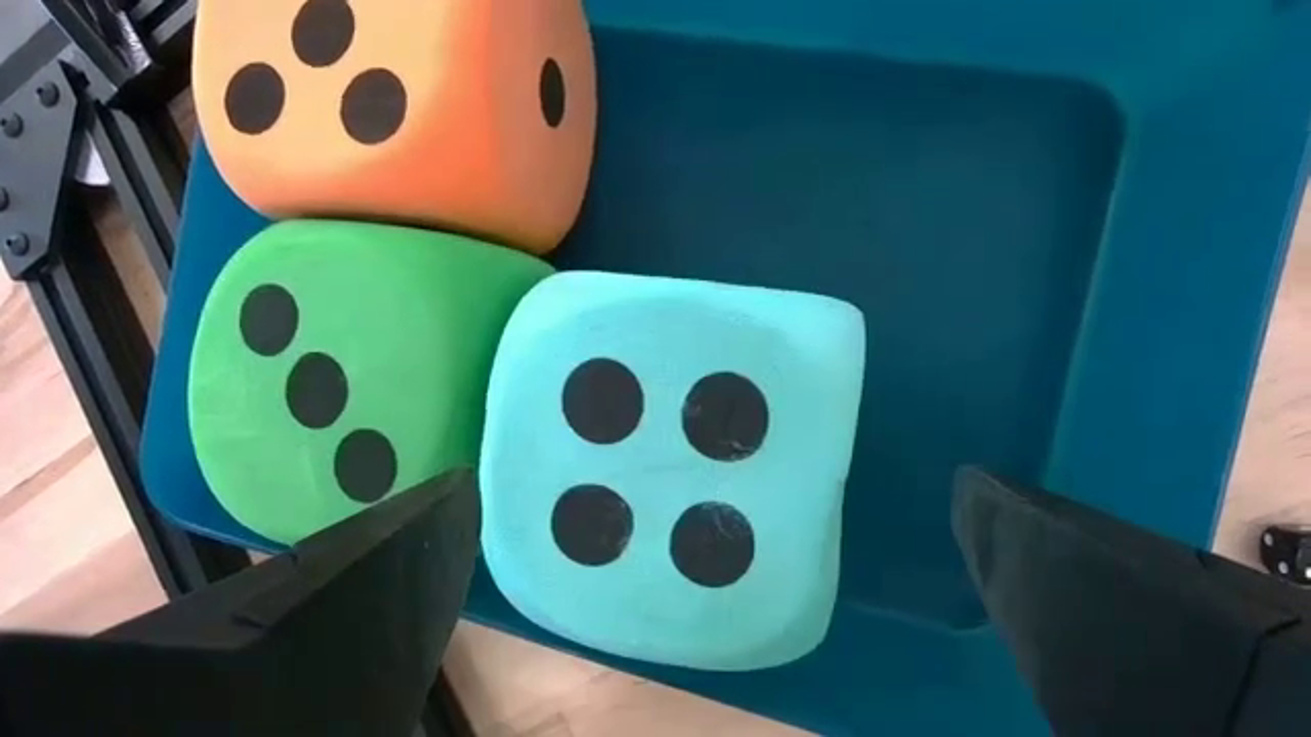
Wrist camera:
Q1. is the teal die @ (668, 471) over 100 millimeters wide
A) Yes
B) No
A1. B)

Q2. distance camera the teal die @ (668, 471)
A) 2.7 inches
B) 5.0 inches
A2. B)

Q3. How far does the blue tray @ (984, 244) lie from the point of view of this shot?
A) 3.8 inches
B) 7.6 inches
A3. B)

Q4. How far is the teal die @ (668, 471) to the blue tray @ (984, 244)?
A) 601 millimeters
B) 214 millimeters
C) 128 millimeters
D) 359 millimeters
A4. C)

